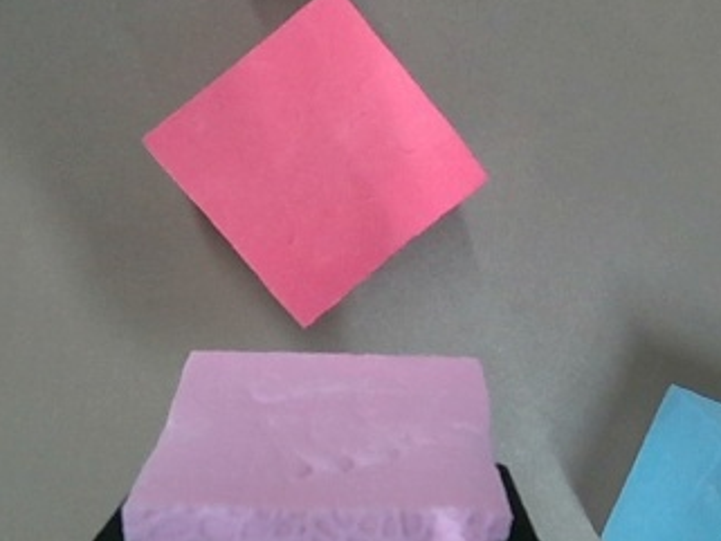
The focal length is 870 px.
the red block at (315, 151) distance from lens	0.208 m
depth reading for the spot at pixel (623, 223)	0.279 m
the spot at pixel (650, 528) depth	0.275 m
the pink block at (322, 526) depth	0.125 m
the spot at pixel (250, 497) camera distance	0.127 m
